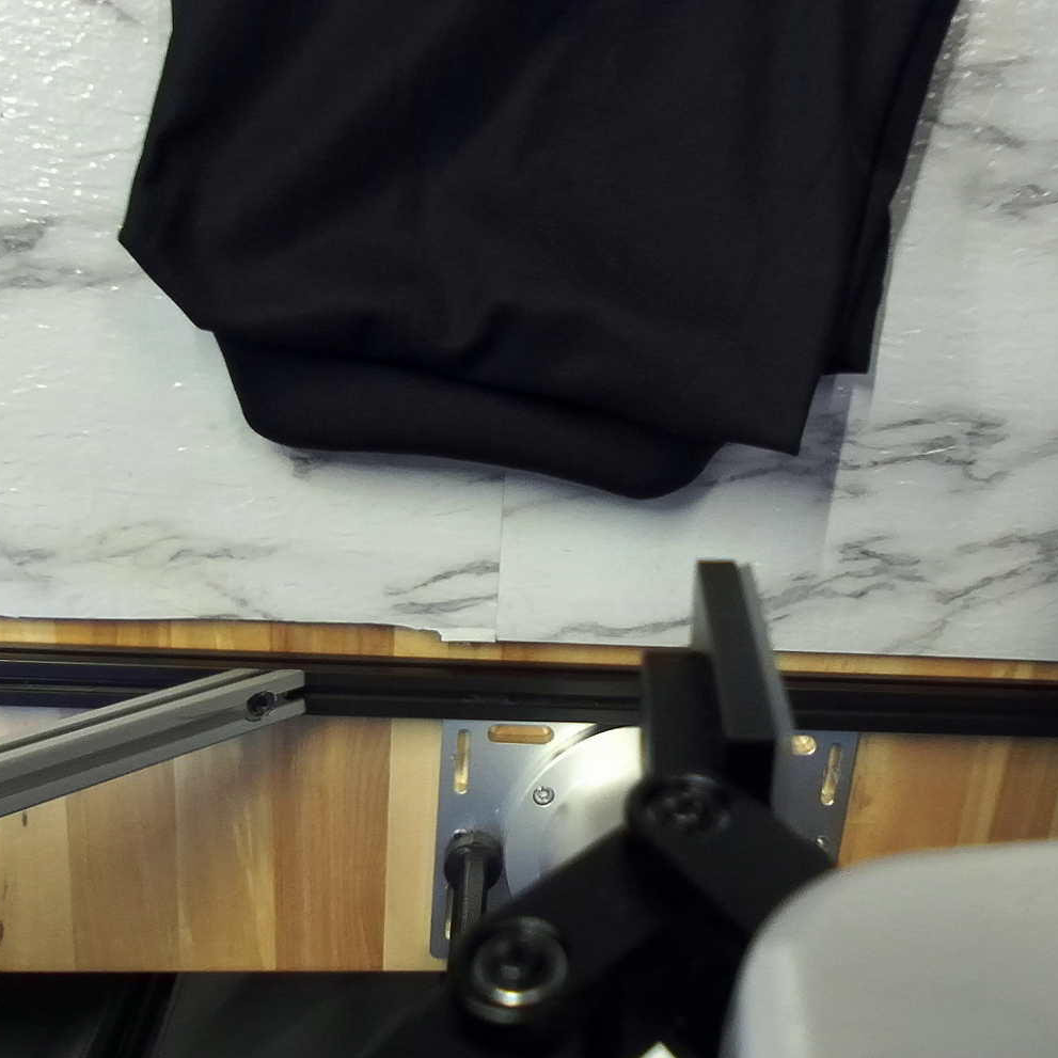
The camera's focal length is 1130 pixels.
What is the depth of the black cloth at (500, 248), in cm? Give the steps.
Physical span ≈ 27.7 cm
Edge pixels: (127, 248), (886, 248)
Apparent span = 886 − 127 = 759 px
Depth = focal length × physical span / apparent span = 1130 × 27.7 / 759 = 41.2 cm
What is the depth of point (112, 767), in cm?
39.3
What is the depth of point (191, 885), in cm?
49.6
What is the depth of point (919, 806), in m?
0.525
